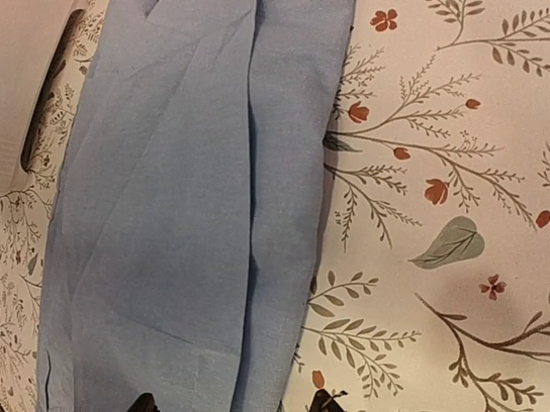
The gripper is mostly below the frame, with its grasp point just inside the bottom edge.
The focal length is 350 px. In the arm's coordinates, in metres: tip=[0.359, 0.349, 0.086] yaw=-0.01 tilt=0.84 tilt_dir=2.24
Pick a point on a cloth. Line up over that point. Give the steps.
Cloth: pixel (182, 240)
Where the gripper would land: (323, 360)
Offset right in the picture ≈ -0.071 m
Offset up in the picture ≈ 0.064 m
Picture right, in the arm's axes = (cos(yaw), sin(yaw)) = (cos(-0.01), sin(-0.01)) = (1.000, -0.010)
Picture up, in the arm's axes = (-sin(yaw), cos(yaw)) = (0.010, 1.000)
Move = offset right · picture right + offset up · picture up = -0.071 · (1.000, -0.010) + 0.064 · (0.010, 1.000) = (-0.070, 0.065) m
Target = tip + move = (0.359, 0.349) + (-0.070, 0.065) = (0.289, 0.414) m
Distance to move = √((-0.070)² + 0.065²) = 0.096 m
Lined up to begin with (within 0.02 m)? 0.096 ≥ 0.02, so no
